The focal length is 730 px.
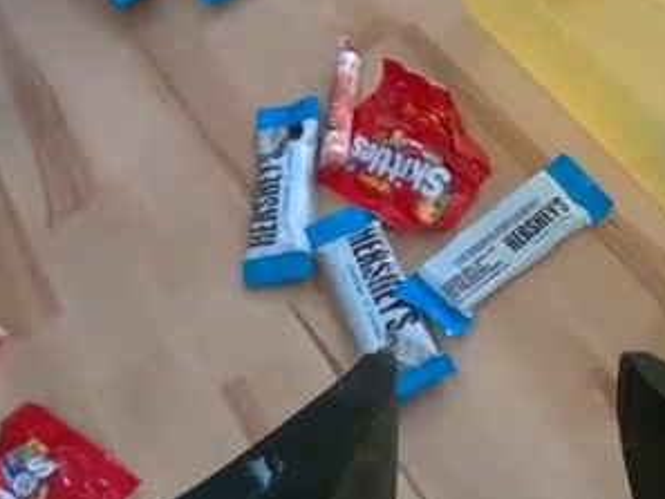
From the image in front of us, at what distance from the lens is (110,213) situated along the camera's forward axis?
1.239ft

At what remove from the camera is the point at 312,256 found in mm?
325

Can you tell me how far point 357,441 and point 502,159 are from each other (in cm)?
26.6

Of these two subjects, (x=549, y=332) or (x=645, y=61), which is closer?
(x=549, y=332)

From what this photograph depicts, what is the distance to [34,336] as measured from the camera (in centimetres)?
35.7

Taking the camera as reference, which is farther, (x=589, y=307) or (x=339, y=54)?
(x=339, y=54)

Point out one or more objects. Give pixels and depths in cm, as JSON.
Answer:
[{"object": "red packet", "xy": [413, 155], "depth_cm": 32.9}]

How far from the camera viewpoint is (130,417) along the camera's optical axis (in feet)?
1.06

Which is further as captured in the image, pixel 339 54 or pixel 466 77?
pixel 339 54

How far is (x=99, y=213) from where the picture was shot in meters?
0.38

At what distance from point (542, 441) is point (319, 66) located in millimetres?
221

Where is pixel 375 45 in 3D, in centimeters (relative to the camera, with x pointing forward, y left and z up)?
(37.8, -2.3, 10.4)

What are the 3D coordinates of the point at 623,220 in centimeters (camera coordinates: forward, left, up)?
(29.3, -12.3, 1.2)

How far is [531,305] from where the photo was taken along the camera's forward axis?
28.9 cm

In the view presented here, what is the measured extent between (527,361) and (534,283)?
0.03 m

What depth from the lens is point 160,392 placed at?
32.4 centimetres

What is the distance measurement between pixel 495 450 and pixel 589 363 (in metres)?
0.05

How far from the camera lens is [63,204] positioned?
390 millimetres
